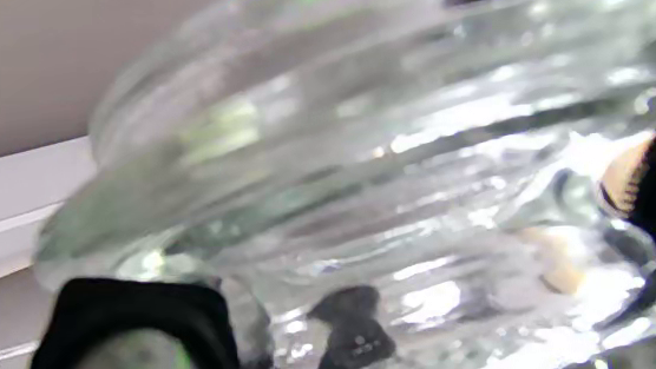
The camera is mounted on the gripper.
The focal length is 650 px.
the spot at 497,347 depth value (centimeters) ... 9.0
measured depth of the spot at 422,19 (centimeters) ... 7.4
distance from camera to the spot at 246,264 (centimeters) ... 8.2
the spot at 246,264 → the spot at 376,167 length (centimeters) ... 2.0
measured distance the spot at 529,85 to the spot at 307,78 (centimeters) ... 2.4
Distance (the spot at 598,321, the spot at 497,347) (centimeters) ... 1.4
